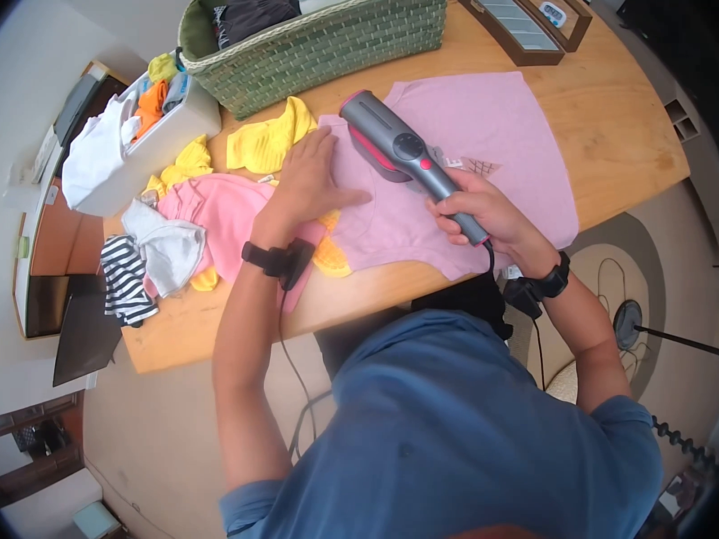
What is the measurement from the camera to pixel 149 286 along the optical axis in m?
0.393

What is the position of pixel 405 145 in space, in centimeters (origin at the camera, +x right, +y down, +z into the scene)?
(5.4, -14.4, 29.8)

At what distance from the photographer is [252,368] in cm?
31.2

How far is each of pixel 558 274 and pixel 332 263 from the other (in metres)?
0.310

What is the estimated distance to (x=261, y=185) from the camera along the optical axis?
0.389 m

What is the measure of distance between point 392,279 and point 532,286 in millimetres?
196

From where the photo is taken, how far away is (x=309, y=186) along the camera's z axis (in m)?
0.328

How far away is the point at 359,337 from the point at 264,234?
1.122 ft

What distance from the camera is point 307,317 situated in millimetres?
399

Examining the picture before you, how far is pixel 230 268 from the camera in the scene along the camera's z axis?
1.289ft

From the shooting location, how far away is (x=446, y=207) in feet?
0.936

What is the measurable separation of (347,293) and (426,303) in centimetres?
34.0

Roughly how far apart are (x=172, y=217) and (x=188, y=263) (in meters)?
0.087

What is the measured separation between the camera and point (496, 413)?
0.210m

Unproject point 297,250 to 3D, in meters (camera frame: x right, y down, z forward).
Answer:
(-0.079, -0.025, 0.349)

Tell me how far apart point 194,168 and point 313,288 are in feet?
0.991

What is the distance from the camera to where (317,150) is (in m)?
0.358

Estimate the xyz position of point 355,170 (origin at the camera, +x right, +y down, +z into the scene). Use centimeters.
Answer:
(-0.5, -14.5, 38.9)
